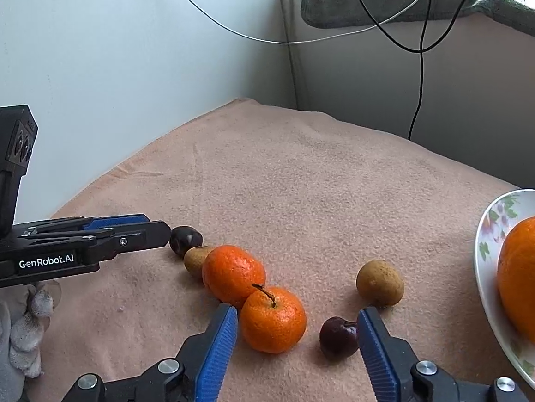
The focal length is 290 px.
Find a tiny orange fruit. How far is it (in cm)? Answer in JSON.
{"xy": [273, 320], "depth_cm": 14.1}
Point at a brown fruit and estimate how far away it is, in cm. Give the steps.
Position in the image: (380, 284)
Endpoints: (362, 266), (398, 302)
Size in the image = sqrt((398 - 362)^2 + (302 - 266)^2) = 51 px
Actual size: about 3.0 cm
Distance from the camera = focal length * actual size / size in the image = 290 * 3.0 / 51 = 17.1 cm
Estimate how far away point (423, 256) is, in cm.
18.7
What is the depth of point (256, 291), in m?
0.156
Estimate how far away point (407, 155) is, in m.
0.270
